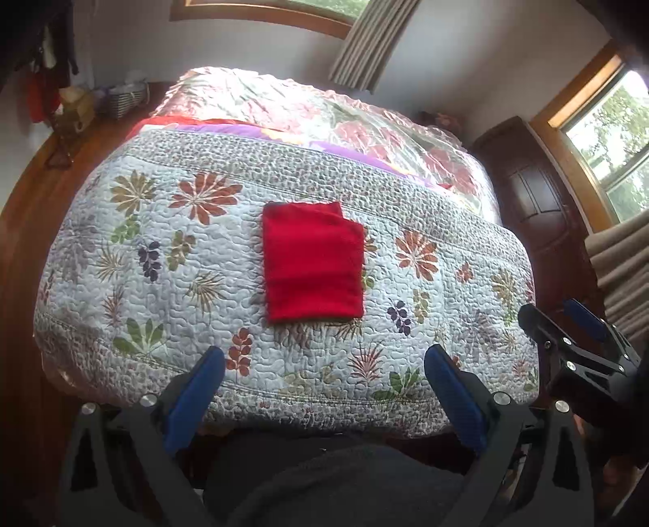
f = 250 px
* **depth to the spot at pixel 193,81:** 0.900 meters
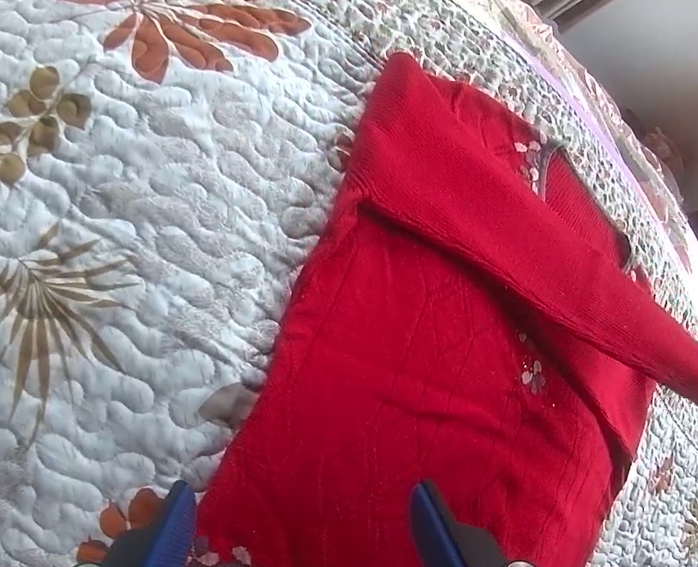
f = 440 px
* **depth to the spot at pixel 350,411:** 0.270 meters
